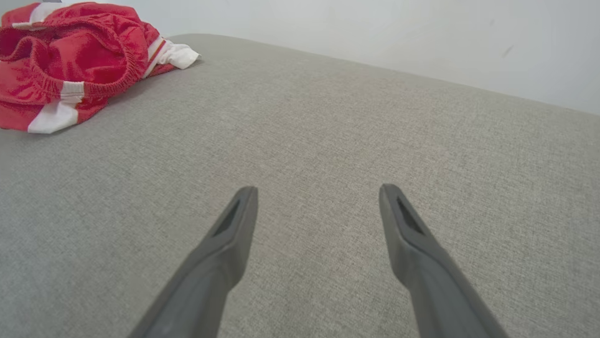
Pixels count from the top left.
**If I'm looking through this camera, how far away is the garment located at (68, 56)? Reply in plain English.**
The garment located at (68, 56) has a depth from the camera of 33.0 centimeters.

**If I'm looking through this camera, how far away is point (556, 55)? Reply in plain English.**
Point (556, 55) has a depth from the camera of 38.7 centimeters.

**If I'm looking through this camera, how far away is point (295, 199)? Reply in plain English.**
Point (295, 199) has a depth from the camera of 20.9 centimeters.

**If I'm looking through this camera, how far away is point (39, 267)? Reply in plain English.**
Point (39, 267) has a depth from the camera of 21.1 centimeters.

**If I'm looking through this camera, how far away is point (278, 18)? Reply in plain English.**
Point (278, 18) has a depth from the camera of 64.6 centimeters.

